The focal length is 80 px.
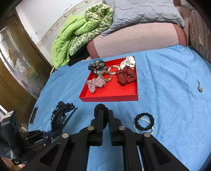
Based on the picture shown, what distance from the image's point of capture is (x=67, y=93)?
440mm

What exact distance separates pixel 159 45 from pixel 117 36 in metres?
0.287

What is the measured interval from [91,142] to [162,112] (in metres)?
0.223

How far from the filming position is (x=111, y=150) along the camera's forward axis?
0.170 metres

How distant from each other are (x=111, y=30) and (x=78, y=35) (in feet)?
1.052

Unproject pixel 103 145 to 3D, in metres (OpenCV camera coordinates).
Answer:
(-0.004, 0.174, 0.188)

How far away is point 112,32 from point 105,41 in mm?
85

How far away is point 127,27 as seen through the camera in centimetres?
43.4

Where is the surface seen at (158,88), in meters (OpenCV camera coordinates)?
(0.188, 0.009, 0.245)

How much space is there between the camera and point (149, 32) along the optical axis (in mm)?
387

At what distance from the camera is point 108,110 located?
127 millimetres

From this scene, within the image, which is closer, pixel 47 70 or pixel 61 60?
pixel 61 60

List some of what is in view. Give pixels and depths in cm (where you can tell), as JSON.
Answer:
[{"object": "blue bedspread", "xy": [165, 73], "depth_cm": 26.6}, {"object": "red tray", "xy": [112, 98], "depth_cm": 27.5}, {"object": "black coil hair tie", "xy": [100, 107]}]

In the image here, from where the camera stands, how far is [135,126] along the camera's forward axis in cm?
19.6

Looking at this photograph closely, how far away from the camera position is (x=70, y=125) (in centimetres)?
28.0

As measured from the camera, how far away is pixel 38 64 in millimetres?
916

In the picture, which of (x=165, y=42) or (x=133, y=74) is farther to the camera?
(x=165, y=42)

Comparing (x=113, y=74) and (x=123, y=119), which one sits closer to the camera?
(x=123, y=119)
